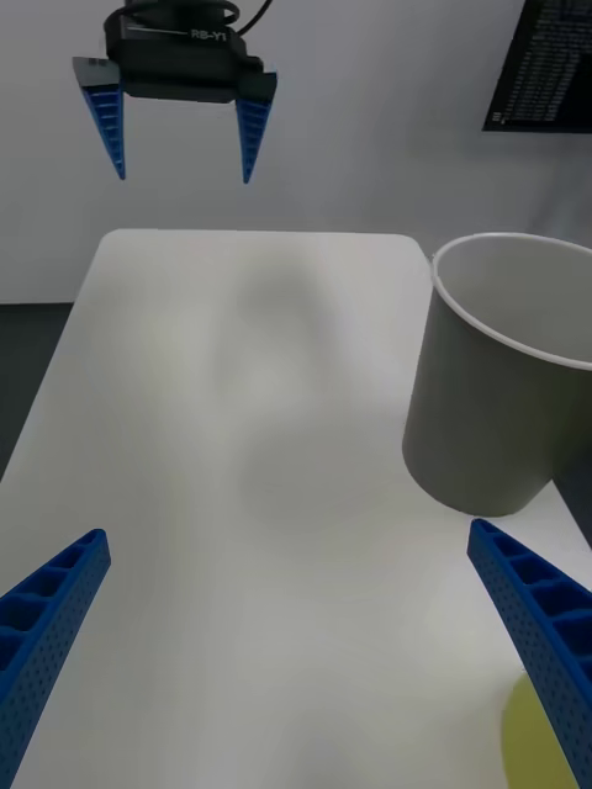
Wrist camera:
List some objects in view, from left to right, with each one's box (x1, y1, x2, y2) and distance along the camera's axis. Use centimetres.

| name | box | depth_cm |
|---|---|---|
| gray trash bin | [403, 233, 592, 517] | 38.6 |
| yellow round object | [502, 674, 577, 789] | 35.5 |

